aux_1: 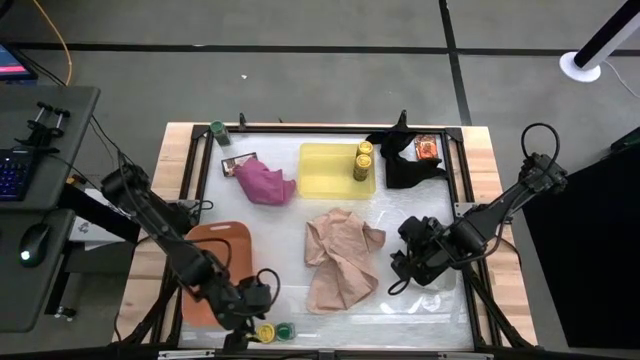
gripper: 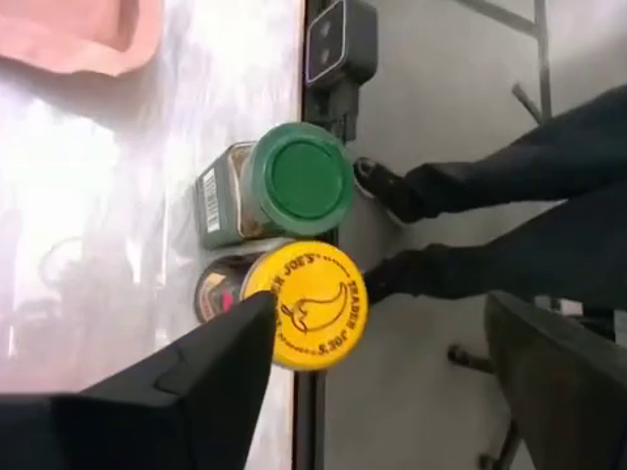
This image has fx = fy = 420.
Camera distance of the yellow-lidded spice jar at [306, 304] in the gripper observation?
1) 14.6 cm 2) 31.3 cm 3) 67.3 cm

1)

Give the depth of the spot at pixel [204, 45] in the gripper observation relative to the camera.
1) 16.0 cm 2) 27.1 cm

2)

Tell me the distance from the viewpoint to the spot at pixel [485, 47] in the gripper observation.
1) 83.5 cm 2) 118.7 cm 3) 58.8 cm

2)

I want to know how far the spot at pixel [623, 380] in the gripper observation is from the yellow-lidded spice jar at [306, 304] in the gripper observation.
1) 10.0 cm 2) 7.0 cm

1)

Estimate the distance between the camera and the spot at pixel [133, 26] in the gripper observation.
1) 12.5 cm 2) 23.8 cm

2)

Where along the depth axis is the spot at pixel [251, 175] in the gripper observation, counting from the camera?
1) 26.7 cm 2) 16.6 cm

2)

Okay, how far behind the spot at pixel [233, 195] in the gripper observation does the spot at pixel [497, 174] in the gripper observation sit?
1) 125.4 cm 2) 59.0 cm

2)

